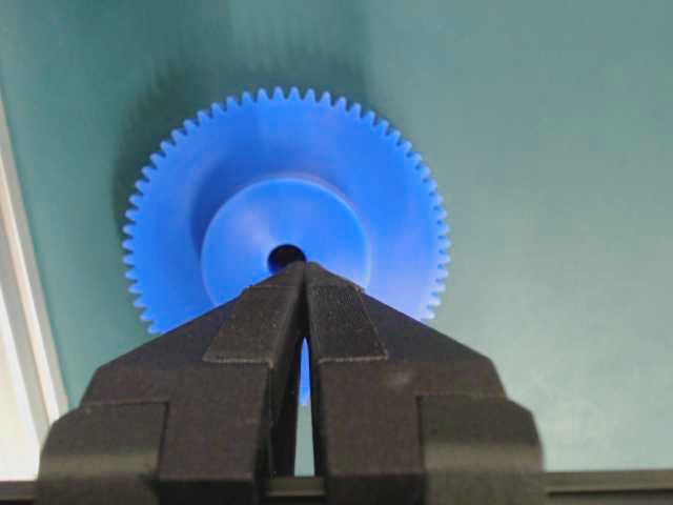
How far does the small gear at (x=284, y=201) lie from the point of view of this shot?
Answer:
0.197 meters.
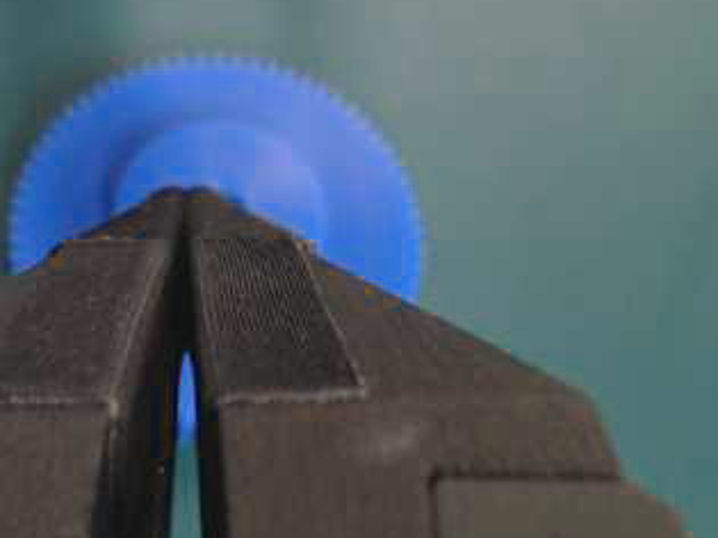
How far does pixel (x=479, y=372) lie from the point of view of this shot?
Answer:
0.106 meters.
